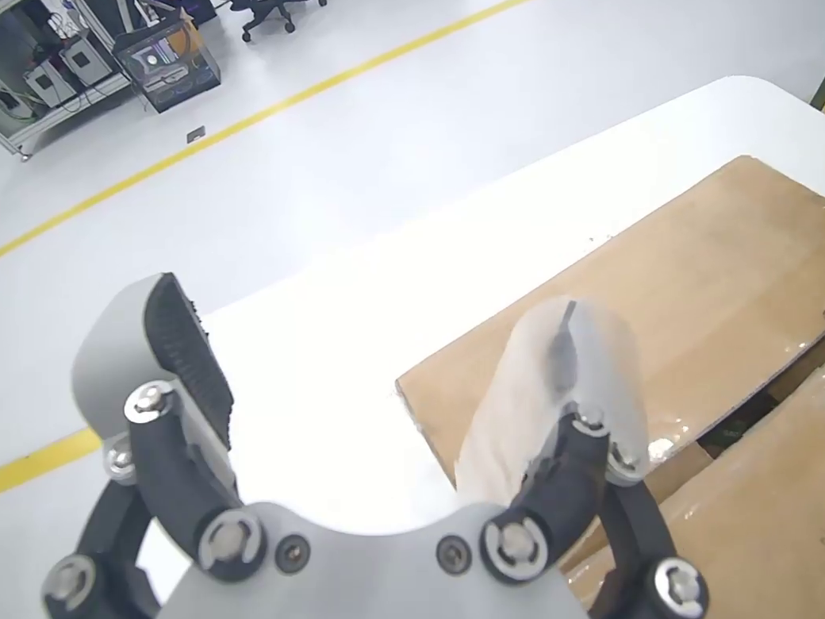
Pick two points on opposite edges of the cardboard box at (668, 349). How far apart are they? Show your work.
Actual span ≈ 12.4 cm
Edge pixels: (602, 246), (715, 421)
Apparent span = √((715 − 602)² + (421 − 246)²) = 208 px
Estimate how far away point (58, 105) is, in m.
2.649
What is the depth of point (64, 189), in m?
2.291
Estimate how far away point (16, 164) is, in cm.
275.7
